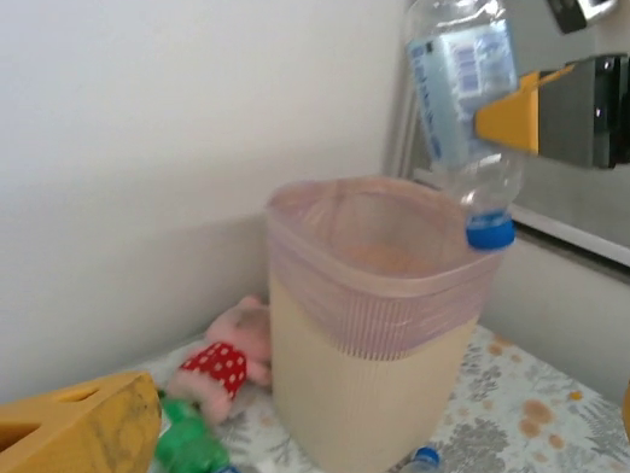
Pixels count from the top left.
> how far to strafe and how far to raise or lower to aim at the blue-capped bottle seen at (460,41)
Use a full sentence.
You point straight at the blue-capped bottle seen at (460,41) after moving 4.2 cm to the right and 4.5 cm up.
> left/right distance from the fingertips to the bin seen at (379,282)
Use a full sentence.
The off-center distance of the bin from the gripper centerline is 0.6 cm to the left.
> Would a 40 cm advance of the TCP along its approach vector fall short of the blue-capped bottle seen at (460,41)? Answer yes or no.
no
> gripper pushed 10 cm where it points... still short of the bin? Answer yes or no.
yes
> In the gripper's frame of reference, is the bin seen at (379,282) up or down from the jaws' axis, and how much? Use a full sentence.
In gripper coordinates, the vertical correction needed to align with the bin seen at (379,282) is 16.8 cm down.
